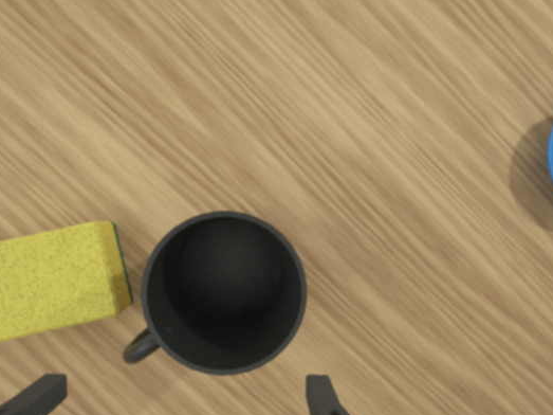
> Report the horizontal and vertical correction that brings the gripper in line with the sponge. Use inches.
left by 4.9, up by 0.4
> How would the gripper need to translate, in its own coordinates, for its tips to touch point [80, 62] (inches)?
left by 4.5, up by 6.8, forward by 7.0
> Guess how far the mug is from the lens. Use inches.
11.8
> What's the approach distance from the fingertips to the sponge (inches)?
5.3
